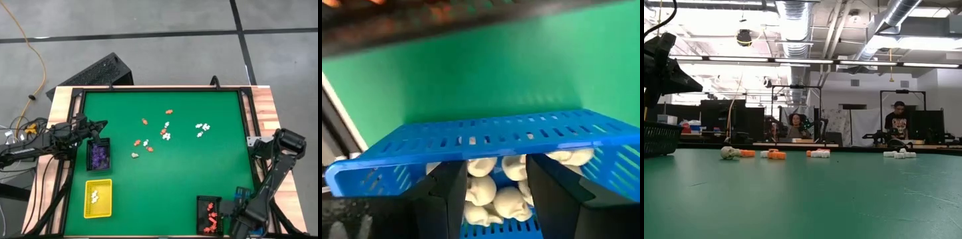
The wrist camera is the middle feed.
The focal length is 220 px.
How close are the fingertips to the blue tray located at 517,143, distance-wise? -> 0.018 m
